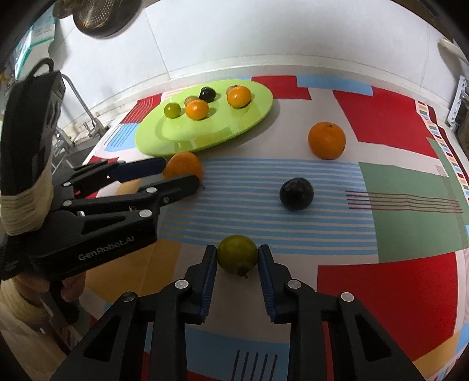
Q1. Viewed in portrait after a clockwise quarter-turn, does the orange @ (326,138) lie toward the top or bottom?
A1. bottom

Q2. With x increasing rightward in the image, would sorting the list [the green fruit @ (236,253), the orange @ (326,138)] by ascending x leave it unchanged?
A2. yes

